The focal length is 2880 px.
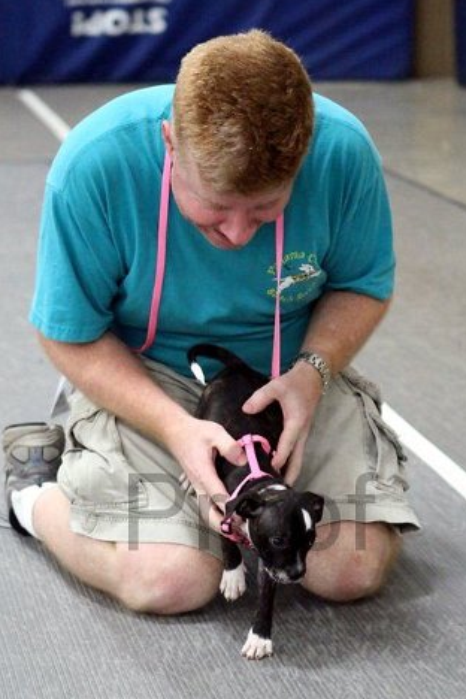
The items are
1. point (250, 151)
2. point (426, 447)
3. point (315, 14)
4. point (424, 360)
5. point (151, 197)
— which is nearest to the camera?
point (250, 151)

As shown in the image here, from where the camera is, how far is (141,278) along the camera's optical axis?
4.84 meters

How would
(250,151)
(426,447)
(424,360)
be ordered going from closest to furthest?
(250,151), (426,447), (424,360)

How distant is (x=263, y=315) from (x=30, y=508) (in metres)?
0.64

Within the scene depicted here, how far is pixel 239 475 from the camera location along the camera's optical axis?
456 cm

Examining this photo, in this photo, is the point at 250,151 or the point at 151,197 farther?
the point at 151,197

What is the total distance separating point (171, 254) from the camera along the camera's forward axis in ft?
15.8

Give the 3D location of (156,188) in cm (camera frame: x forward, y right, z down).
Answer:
(472, -13, -26)

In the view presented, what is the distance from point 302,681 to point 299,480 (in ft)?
2.13

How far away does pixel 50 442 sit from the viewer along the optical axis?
5669 mm

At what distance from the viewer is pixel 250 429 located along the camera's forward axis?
474 cm

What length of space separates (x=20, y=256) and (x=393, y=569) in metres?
4.35

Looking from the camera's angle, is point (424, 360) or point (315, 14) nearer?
point (424, 360)

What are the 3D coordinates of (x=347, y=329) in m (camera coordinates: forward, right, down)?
(5.09, 0.20, -0.04)

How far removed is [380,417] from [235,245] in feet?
3.66

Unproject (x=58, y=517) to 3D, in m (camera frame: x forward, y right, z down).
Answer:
(5.16, -0.31, 0.30)

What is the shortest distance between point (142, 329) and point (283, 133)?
3.75ft

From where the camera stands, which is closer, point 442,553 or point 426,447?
point 442,553

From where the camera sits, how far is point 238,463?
4.60 metres

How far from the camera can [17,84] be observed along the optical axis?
53.1 ft

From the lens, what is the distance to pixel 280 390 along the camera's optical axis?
4761mm

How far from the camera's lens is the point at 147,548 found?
4.87 meters

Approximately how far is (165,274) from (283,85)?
33.5 inches
